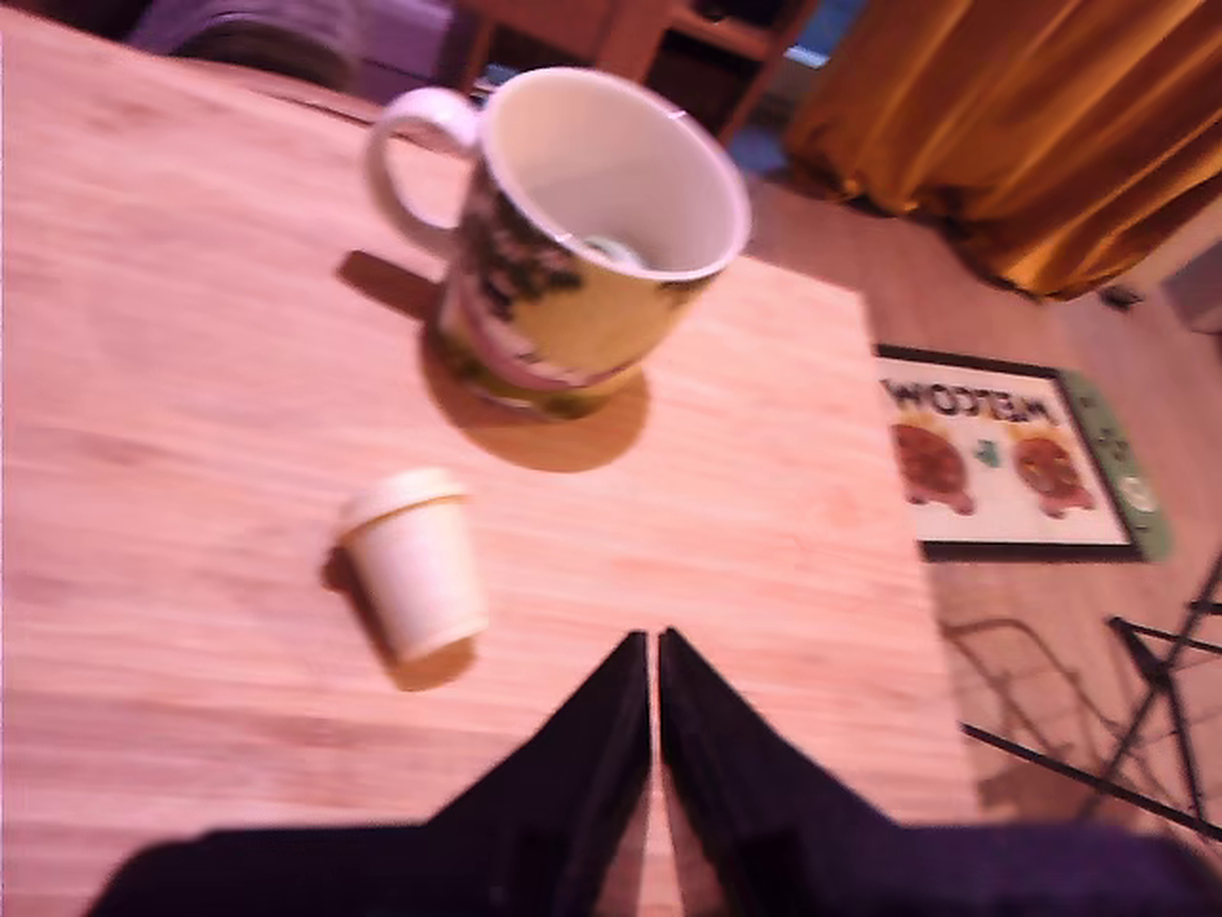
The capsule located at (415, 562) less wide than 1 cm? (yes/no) No.
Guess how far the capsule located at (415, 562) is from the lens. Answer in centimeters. 21.4 cm.
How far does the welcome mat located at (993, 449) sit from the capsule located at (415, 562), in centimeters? 160.9 cm.
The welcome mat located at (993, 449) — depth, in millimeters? 1631 mm.
